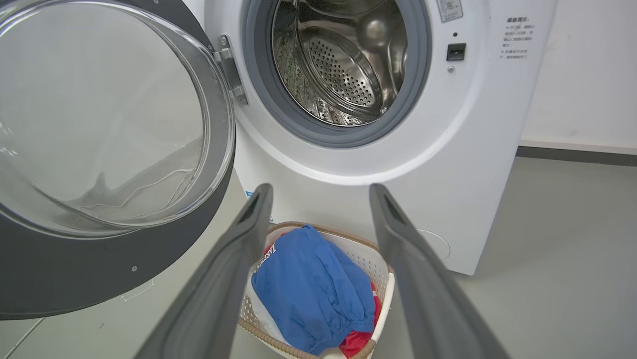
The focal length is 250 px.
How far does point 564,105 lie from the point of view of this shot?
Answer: Measured from the camera, point 564,105 is 29.5 inches away.
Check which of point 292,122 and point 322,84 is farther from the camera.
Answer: Of point 292,122 and point 322,84, the one with the larger depth is point 322,84.
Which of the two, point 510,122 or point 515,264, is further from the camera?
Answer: When point 510,122 and point 515,264 are compared by camera distance, the farther is point 515,264.
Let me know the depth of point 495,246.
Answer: The estimated depth of point 495,246 from the camera is 24.5 inches.
